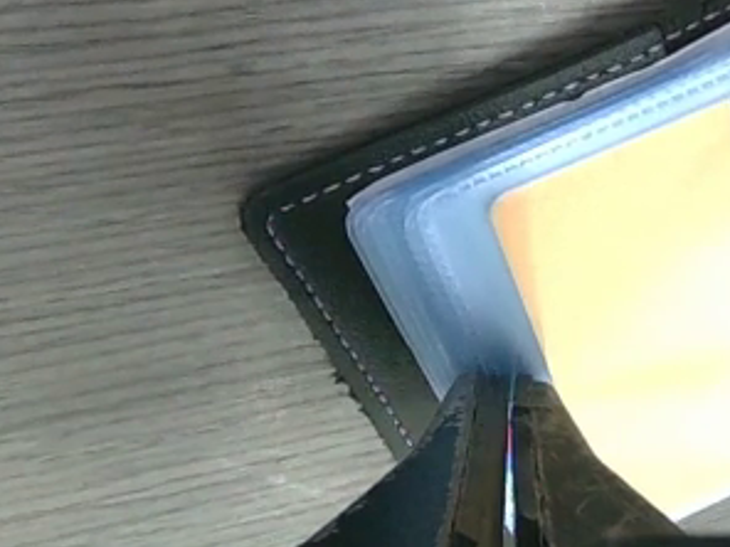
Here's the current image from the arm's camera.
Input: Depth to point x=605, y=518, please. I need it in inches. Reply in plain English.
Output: It's roughly 3.3 inches from the lens.
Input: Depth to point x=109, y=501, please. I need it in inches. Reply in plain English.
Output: It's roughly 6.1 inches from the lens.
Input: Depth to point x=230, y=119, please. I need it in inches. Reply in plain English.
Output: It's roughly 4.7 inches from the lens.
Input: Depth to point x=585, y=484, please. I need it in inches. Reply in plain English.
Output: It's roughly 3.7 inches from the lens.
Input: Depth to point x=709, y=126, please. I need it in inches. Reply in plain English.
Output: It's roughly 4.9 inches from the lens.
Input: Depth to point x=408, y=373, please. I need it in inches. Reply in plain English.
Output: It's roughly 5.8 inches from the lens.
